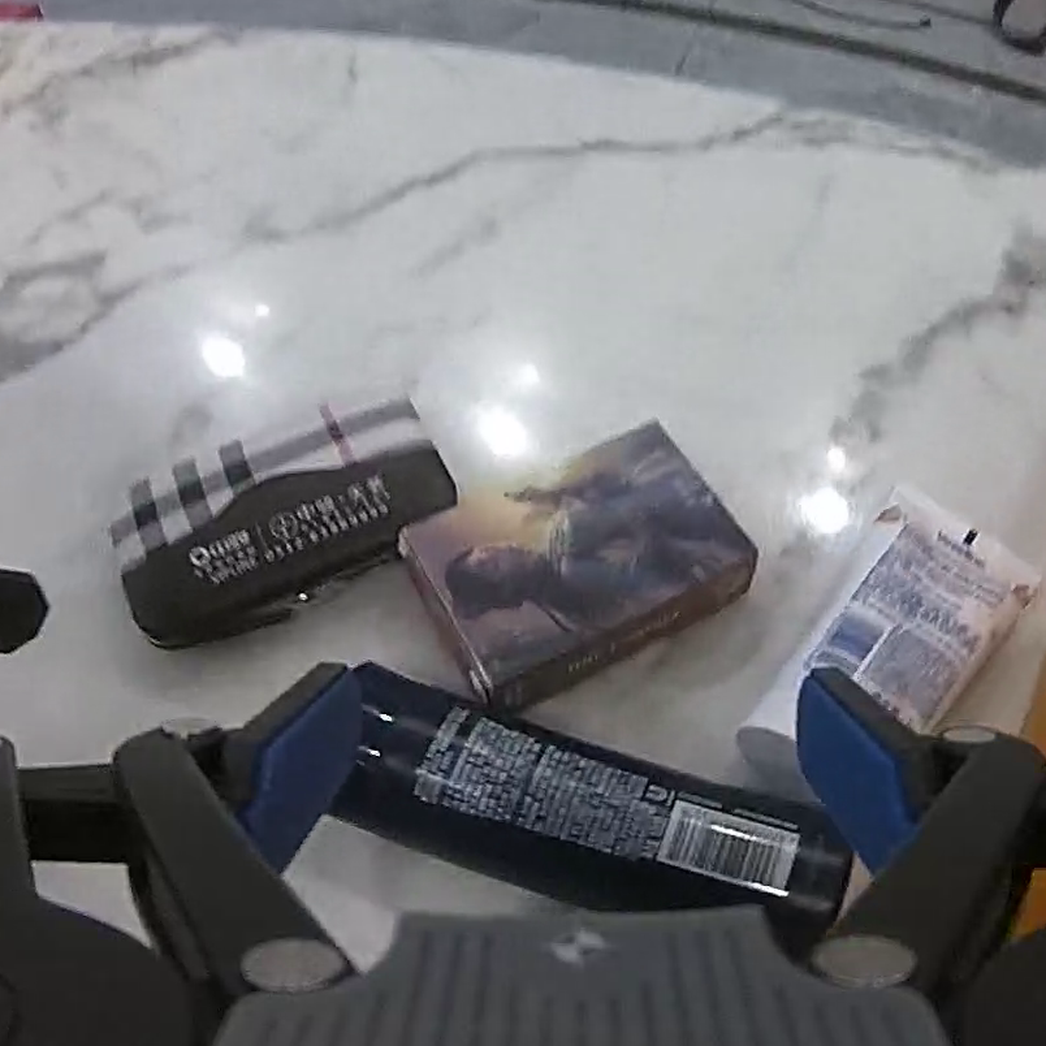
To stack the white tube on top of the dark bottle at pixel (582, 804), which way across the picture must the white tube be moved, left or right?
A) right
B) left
B
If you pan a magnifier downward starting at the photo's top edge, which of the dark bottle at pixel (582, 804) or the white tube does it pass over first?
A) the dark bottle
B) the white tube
B
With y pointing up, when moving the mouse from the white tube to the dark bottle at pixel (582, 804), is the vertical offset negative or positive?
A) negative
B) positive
A
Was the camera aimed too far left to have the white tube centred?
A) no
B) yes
B
